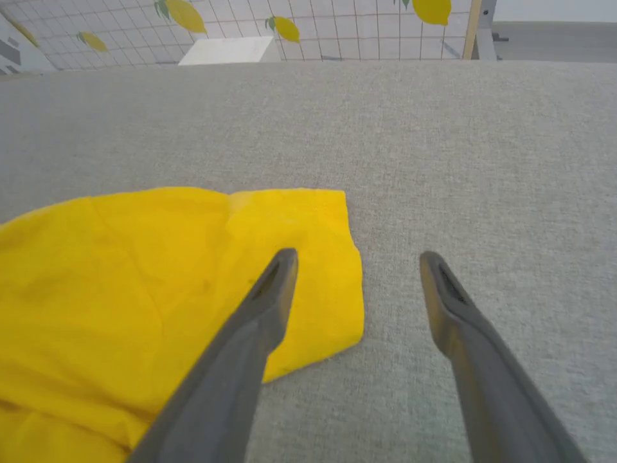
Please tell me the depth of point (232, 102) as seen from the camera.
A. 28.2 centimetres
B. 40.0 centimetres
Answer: A
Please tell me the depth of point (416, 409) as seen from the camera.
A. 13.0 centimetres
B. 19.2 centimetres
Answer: A
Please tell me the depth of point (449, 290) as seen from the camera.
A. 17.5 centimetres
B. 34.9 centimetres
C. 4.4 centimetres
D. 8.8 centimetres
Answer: D
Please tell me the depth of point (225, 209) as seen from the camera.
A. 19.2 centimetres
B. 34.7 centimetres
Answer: A
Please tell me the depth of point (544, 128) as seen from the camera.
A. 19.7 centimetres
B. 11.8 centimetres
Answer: A
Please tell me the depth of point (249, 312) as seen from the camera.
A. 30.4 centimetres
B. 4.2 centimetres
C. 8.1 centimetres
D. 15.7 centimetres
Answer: C
